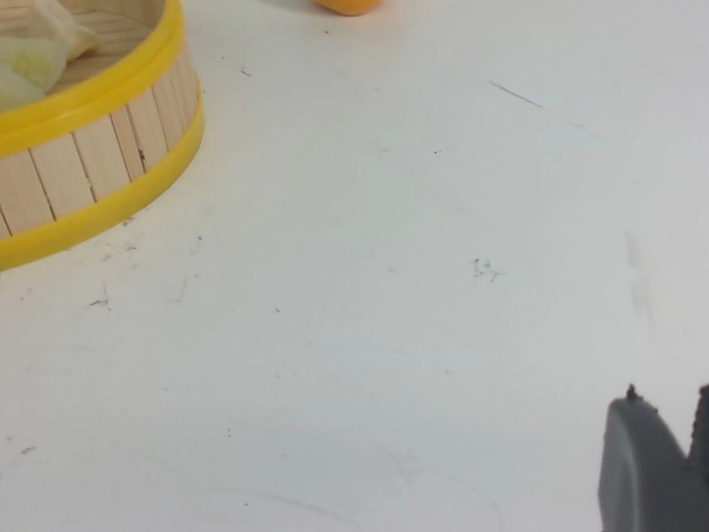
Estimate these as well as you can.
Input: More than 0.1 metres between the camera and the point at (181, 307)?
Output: Yep
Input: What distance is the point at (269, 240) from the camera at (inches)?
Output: 13.0
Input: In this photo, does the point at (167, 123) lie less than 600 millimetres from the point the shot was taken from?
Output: Yep
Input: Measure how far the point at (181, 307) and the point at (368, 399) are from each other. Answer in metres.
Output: 0.090
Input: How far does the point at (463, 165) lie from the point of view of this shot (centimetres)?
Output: 36.8
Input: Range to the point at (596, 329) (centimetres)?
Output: 28.1
